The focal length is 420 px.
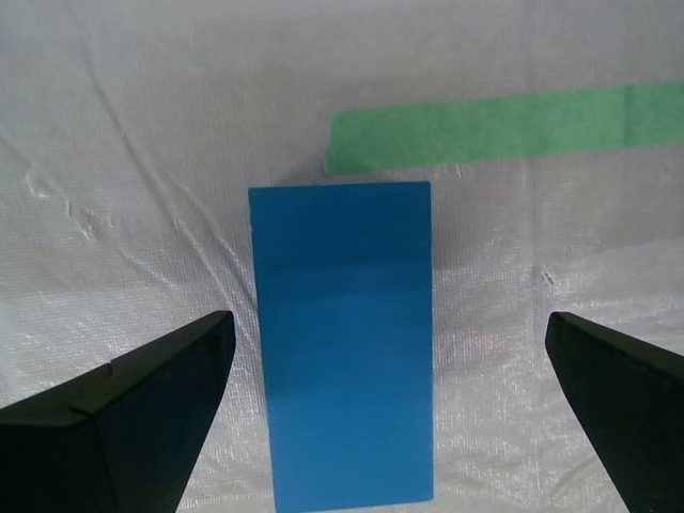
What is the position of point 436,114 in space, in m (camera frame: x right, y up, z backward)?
(0.026, 0.044, -0.126)

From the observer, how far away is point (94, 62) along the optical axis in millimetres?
115

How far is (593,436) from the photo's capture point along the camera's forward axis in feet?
0.290

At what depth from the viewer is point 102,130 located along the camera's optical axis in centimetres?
11.9

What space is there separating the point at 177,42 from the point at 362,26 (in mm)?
52

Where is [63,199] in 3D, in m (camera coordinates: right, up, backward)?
(-0.084, 0.018, -0.121)

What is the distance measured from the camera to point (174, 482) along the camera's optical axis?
0.258 ft

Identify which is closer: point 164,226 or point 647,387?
point 647,387

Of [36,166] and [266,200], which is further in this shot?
[36,166]

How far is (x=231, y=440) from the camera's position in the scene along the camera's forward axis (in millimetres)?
138

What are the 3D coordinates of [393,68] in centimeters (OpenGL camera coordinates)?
(1.3, 5.6, -12.2)

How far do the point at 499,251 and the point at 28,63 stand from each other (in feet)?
0.482

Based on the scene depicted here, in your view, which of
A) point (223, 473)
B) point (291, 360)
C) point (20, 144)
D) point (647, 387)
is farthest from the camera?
point (223, 473)

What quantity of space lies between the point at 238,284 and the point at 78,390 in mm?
68

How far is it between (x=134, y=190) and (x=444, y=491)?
0.144m

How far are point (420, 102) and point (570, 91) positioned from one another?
1.84 inches

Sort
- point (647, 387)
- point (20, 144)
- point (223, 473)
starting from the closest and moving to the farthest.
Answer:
point (647, 387)
point (20, 144)
point (223, 473)

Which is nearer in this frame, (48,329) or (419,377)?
(419,377)

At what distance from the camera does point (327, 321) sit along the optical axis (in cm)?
9.4

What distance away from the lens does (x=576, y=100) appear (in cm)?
12.8

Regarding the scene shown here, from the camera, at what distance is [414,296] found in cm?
9.4

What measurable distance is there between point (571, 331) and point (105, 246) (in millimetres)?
129

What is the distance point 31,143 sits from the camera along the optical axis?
0.118 m
